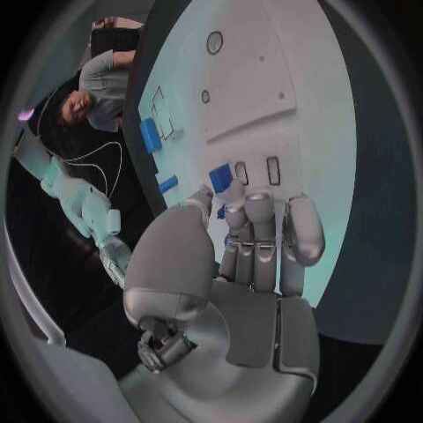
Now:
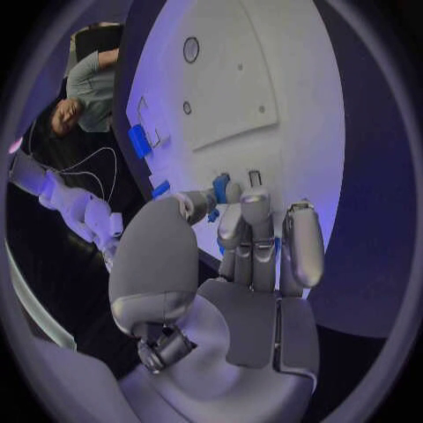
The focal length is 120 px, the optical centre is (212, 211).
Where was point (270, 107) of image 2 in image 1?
[288, 94]
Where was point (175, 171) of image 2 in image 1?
[185, 165]
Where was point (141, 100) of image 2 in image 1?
[157, 91]
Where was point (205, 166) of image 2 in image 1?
[219, 156]
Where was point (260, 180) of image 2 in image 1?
[278, 167]
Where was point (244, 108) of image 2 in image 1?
[264, 95]
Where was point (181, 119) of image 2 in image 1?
[198, 108]
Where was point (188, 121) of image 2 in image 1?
[205, 110]
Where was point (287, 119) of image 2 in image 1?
[304, 107]
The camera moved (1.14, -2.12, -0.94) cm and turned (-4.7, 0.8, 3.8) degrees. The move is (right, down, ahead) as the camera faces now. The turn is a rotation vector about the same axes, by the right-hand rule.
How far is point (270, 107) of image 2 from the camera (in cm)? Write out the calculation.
In image 1: (288, 94)
Lens distortion: too large to triangulate
Depth by eye ≈ 6.8 cm
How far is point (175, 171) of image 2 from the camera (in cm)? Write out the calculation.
In image 1: (185, 165)
Lens distortion: too large to triangulate
Depth by eye ≈ 21.0 cm
